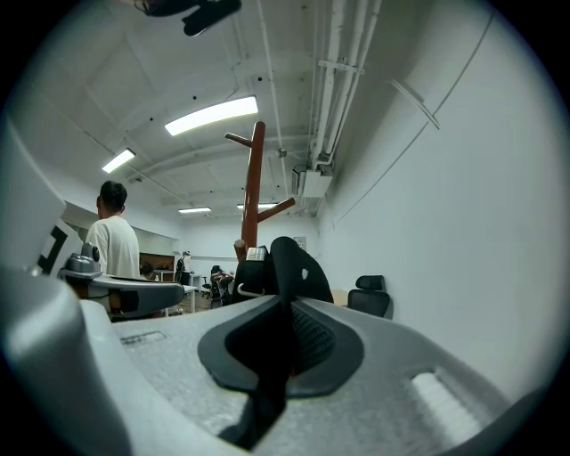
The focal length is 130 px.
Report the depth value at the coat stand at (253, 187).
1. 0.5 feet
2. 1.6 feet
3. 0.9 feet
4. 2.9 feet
3
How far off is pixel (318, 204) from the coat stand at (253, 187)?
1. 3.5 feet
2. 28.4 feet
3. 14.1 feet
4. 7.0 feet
3
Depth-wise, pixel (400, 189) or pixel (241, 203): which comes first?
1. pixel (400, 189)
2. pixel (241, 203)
1
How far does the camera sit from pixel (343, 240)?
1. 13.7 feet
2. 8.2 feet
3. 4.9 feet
2
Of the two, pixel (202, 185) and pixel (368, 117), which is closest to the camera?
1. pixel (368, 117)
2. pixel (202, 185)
1
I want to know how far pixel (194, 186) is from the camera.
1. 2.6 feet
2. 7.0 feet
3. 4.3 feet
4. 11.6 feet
4
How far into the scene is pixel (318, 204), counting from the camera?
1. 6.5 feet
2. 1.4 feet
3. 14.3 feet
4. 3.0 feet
3
